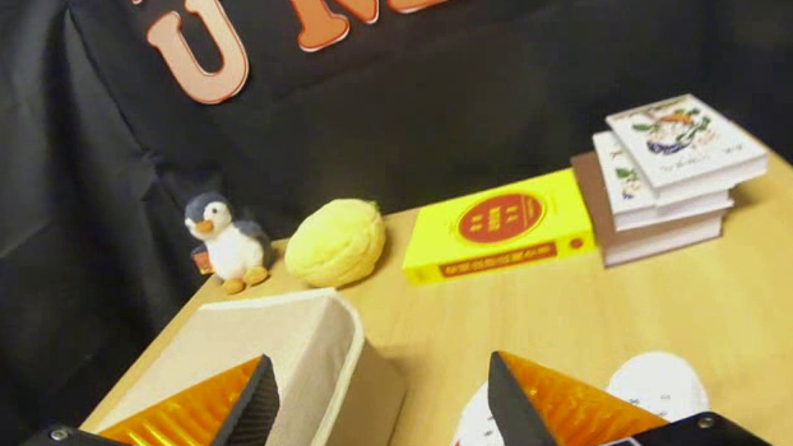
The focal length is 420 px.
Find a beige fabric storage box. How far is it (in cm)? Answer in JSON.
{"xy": [298, 329], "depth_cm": 31.7}
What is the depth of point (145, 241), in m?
1.089
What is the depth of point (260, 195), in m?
1.063
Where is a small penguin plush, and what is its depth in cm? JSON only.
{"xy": [237, 240], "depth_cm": 77.7}
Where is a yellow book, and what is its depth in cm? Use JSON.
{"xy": [520, 223], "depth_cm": 52.7}
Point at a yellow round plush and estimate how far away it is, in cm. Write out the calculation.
Location: (339, 240)
Endpoints: (288, 242), (384, 242)
Apparent size = 384 - 288 = 96 px
Physical size ≈ 14.6 cm
Depth = focal length × physical size / apparent size = 420 × 14.6 / 96 = 63.9 cm
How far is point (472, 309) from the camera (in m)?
0.469
